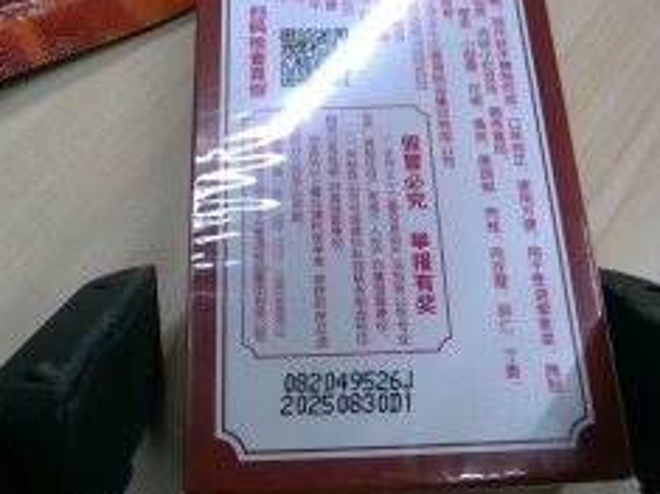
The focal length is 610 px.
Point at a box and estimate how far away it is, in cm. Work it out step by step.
Position in the image: (403, 363)
Edges: (195, 214), (582, 214)
Span in pixels = 582 - 195 = 387 px
Actual span ≈ 5.7 cm
Distance = focal length · actual span / span in pixels = 610 · 5.7 / 387 = 9.0 cm
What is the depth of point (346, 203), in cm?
9.0
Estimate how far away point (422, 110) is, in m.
0.095
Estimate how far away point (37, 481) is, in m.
0.064
